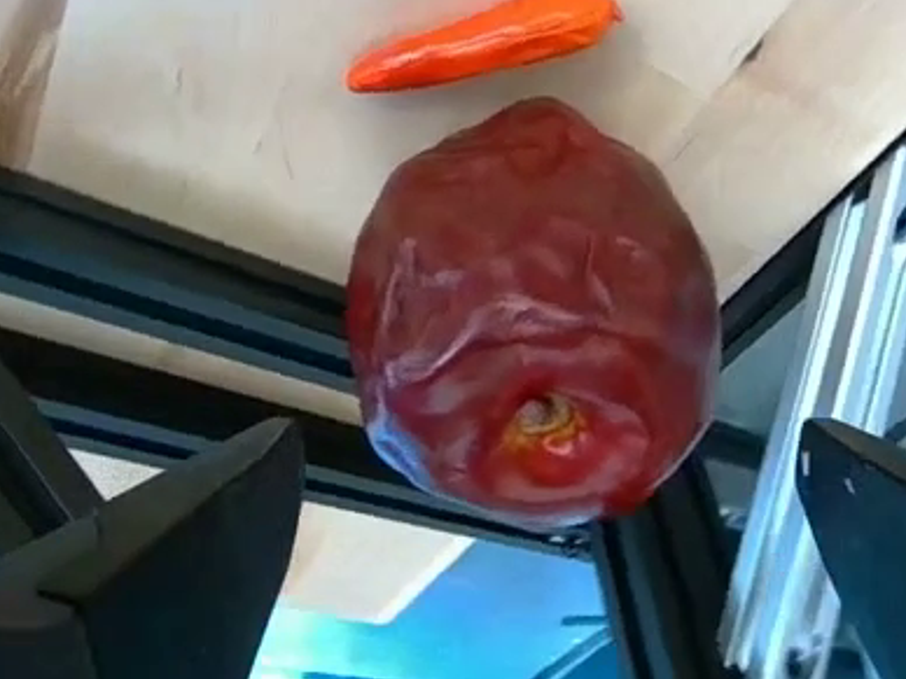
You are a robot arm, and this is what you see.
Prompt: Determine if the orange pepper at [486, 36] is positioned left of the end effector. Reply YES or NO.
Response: YES.

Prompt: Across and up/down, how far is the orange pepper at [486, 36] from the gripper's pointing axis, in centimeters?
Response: Move the gripper 1.1cm left and 5.9cm up.

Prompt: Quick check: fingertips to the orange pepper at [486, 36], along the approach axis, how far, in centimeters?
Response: It's 7.2cm.

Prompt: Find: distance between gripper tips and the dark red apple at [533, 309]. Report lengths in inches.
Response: 1.0in.

